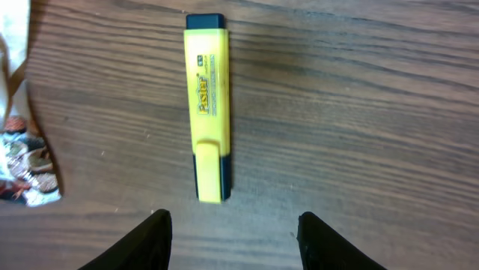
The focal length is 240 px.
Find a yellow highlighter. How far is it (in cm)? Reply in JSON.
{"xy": [205, 32], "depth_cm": 13.2}
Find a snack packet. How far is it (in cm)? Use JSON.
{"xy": [28, 182], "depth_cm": 18.9}
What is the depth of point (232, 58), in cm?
15.0
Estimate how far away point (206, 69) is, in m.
0.14
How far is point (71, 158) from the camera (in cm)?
19.5
